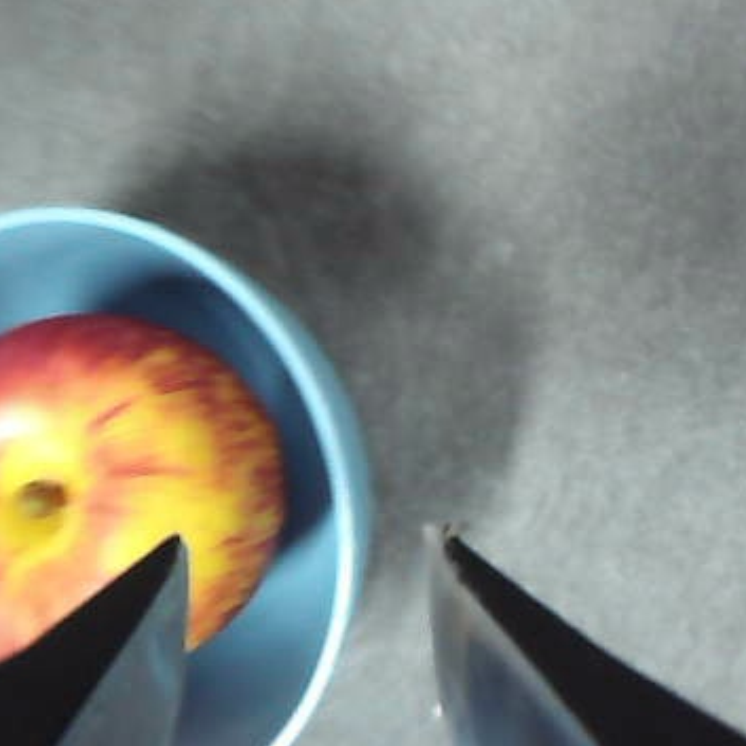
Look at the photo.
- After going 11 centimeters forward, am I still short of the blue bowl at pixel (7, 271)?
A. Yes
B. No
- B. No
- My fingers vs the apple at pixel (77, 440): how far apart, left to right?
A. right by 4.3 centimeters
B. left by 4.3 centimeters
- B. left by 4.3 centimeters
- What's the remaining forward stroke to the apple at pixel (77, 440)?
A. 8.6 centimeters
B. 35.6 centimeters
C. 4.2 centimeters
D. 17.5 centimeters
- C. 4.2 centimeters
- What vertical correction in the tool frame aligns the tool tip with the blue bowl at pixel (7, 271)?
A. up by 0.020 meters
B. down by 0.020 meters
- A. up by 0.020 meters
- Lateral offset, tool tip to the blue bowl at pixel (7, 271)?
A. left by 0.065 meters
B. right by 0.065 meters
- A. left by 0.065 meters
